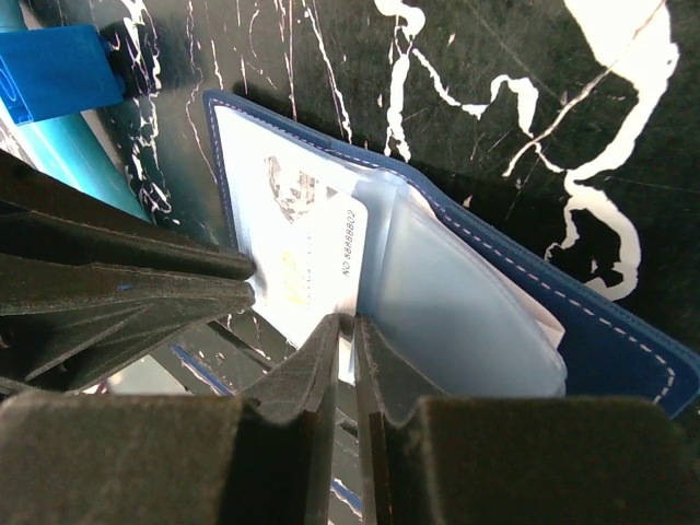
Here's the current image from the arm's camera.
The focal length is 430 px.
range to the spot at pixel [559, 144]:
8.9 centimeters
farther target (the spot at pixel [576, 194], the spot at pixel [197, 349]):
the spot at pixel [197, 349]
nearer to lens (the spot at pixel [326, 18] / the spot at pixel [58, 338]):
the spot at pixel [326, 18]
